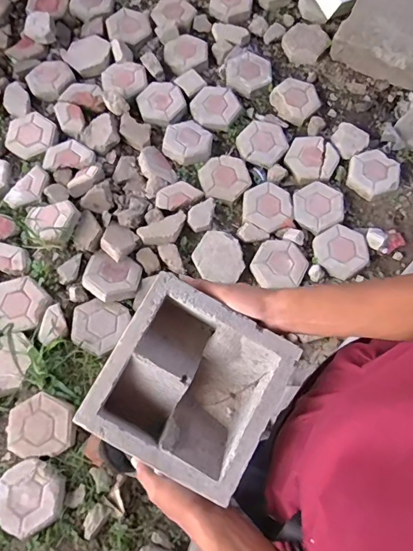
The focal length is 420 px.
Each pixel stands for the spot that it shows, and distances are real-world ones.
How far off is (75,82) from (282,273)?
1.236 m

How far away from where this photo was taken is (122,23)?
1898 mm

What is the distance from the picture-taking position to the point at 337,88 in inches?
75.21

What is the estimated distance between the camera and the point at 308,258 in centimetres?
165.8

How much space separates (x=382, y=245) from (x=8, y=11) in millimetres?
1991

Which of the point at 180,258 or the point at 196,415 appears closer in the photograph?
the point at 196,415

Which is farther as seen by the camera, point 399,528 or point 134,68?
point 134,68

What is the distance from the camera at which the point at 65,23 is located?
1953mm

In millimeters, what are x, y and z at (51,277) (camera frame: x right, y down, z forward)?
(-571, 8, 1559)

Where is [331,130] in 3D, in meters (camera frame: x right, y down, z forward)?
(0.551, -0.642, 1.866)

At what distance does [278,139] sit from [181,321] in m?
1.417

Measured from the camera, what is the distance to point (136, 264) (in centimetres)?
159.8

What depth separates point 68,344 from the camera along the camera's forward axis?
4.777 feet

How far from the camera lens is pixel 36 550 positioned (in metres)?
1.223

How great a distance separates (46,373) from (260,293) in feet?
3.605

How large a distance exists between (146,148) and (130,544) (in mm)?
1415

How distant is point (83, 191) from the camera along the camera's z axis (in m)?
1.661

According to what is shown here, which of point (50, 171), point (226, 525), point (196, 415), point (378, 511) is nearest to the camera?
point (378, 511)

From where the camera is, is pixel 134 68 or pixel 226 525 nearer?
pixel 226 525

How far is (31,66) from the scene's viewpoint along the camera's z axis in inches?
74.89

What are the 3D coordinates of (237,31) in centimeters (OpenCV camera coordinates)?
(14.1, -111.8, 193.5)

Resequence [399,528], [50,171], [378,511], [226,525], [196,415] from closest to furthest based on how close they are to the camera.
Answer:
[399,528], [378,511], [226,525], [196,415], [50,171]

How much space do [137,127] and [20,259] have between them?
720 mm
